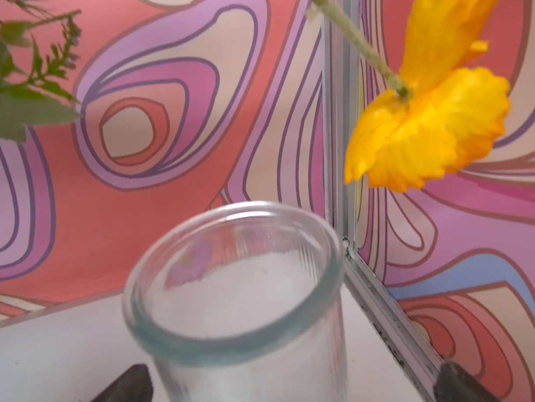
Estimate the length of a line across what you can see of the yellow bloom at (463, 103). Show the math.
Real size ≈ 4.1 cm
Edge pixels: (400, 73), (502, 122)
Size in the image = √((502 - 400)² + (122 - 73)²) = 113 px
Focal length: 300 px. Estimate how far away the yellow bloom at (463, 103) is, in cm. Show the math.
Distance = focal length · real size / size in the image = 300 · 4.1 / 113 = 10.9 cm
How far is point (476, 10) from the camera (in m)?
0.089
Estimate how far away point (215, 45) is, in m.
0.343
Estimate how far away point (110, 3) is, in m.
0.302
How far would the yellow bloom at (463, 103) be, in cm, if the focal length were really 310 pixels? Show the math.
Distance = focal length · real size / size in the image = 310 · 4.1 / 113 = 11.2 cm
